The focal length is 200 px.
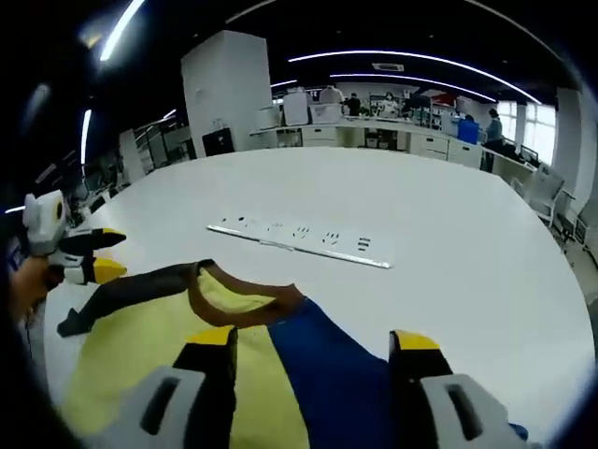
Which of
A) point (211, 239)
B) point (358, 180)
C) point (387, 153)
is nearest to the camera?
point (211, 239)

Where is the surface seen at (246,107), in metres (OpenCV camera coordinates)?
(-0.862, -1.814, 2.167)

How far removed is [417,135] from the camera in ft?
4.861

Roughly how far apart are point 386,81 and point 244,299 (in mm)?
6338

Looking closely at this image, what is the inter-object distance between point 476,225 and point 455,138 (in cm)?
196.7

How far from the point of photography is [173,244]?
0.944 ft

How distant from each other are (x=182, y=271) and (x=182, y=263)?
0.084ft

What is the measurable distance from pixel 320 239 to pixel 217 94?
108.93 inches

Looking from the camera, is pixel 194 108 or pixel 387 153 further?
pixel 194 108

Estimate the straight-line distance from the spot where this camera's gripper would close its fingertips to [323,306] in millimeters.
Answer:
52

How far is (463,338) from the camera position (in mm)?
122

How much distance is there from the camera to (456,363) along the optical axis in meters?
0.106

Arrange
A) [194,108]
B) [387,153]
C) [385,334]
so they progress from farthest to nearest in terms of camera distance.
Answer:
[194,108] > [387,153] > [385,334]

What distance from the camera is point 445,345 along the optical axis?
123mm

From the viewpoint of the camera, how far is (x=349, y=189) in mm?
384

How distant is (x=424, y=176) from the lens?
1.426 ft

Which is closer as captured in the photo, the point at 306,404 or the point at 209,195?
the point at 306,404

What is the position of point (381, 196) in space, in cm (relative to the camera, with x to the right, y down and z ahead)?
(13.7, -7.9, 34.8)

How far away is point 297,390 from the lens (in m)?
0.112

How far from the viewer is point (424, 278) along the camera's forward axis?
18.8cm

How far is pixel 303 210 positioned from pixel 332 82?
19.889ft

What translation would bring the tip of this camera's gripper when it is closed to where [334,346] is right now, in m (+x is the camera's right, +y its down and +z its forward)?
(0.009, 0.029, 0.011)

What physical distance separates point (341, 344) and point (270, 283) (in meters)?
0.102

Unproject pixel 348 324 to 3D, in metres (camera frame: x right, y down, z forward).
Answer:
(0.035, 0.075, 0.160)

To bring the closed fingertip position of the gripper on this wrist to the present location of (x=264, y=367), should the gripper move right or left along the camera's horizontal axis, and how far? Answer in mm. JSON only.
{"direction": "left", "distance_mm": 46}

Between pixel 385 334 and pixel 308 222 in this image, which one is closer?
pixel 385 334

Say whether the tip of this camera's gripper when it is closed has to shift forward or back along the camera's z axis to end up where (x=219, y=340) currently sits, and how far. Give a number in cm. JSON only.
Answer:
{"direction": "back", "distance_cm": 4.4}
